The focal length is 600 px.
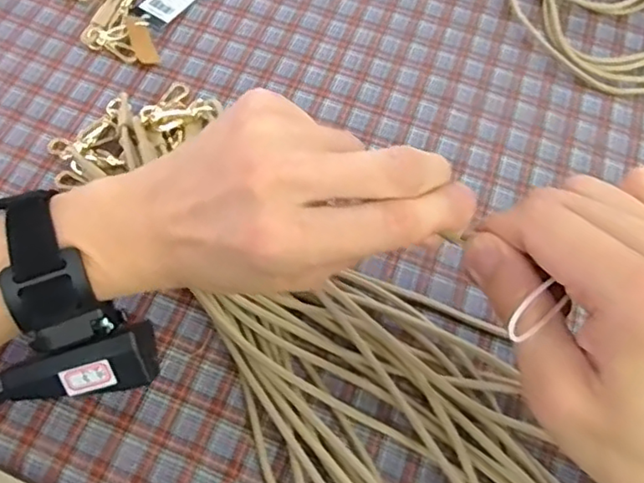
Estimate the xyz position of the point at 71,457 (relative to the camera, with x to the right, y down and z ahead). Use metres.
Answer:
(-0.128, 0.107, 0.310)

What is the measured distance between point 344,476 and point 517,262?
0.472 feet

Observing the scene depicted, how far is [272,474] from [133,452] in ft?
0.232

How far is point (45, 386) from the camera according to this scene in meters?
0.295

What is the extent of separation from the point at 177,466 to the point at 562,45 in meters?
0.375

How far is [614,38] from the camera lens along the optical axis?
443mm

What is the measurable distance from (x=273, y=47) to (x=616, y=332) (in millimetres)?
305

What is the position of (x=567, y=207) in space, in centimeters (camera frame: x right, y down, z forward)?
(9.3, -1.5, 23.8)

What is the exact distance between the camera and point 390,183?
225 mm

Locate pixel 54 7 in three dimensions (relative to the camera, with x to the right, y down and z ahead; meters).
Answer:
(-0.203, -0.178, 0.426)

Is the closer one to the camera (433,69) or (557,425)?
(557,425)

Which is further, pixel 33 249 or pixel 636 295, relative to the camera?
pixel 33 249

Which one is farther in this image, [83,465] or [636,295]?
[83,465]

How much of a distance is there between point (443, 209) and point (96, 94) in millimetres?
275

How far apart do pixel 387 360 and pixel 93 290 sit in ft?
0.506

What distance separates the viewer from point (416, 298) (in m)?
0.354

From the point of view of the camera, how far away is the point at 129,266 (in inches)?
10.54

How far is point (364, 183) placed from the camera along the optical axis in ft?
0.735

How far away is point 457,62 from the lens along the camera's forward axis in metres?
0.427

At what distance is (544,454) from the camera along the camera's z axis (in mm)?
324

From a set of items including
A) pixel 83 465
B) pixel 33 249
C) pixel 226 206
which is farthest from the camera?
pixel 83 465

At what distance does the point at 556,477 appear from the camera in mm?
322

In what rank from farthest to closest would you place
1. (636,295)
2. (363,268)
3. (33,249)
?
(363,268) → (33,249) → (636,295)
